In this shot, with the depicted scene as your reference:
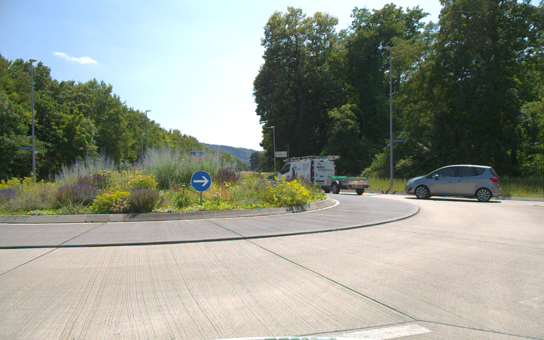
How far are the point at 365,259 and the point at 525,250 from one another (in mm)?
2975

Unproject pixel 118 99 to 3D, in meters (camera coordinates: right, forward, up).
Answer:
(-26.56, 77.16, 10.94)

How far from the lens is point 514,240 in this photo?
30.1 ft

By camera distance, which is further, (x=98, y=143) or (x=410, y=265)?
(x=98, y=143)

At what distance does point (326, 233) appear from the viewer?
9.84 metres

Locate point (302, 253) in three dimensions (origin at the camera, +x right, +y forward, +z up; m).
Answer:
(0.44, 7.78, -1.39)

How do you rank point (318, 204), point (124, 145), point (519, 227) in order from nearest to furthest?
point (519, 227) → point (318, 204) → point (124, 145)

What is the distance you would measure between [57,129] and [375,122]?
3990 cm

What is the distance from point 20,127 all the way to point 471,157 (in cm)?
4441

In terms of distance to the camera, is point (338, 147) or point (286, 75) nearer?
point (338, 147)

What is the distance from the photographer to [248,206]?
1297 cm

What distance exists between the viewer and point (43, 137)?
61.7 m

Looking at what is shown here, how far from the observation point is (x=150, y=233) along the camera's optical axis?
31.7 ft

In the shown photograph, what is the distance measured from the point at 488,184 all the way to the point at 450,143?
62.3ft

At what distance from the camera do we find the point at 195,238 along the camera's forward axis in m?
8.92

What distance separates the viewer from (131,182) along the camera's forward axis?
1603 centimetres

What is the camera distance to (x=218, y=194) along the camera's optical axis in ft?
47.4

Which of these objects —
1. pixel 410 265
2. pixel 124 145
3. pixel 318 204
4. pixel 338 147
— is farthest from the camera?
pixel 124 145

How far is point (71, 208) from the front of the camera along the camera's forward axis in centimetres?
1178

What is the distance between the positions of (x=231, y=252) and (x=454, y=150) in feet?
108

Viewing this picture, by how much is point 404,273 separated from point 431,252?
1859mm

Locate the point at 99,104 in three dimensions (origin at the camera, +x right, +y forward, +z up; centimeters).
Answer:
(-2893, 7454, 966)
